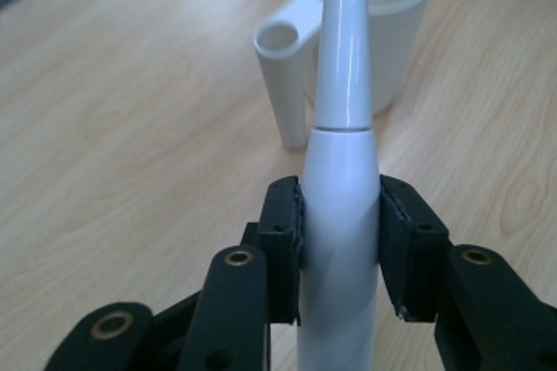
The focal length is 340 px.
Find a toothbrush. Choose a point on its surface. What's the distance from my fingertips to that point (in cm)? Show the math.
Where the fingertips would meet: pixel (330, 207), depth ≈ 11.4 cm
Toothbrush: pixel (341, 172), depth ≈ 9.0 cm
Forward = object depth - fingertip depth = 9.0 - 11.4 = -2.4 cm
Right of the fingertips ≈ 0.1 cm
Down from the fingertips ≈ -1.1 cm
Straight-line distance = √(forward² + right² + down²) = √((-2.4)² + 0.1² + (-1.1)²) = 2.6 cm
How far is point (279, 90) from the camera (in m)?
0.18
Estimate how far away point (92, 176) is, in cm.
24.2
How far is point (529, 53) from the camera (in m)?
0.27
